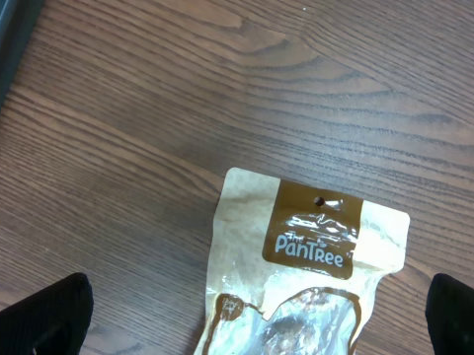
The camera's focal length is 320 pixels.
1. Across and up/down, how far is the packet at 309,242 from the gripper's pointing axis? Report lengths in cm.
It's 4.3cm to the right and 8.1cm down in the gripper's frame.
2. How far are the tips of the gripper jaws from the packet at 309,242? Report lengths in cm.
16.0cm away.
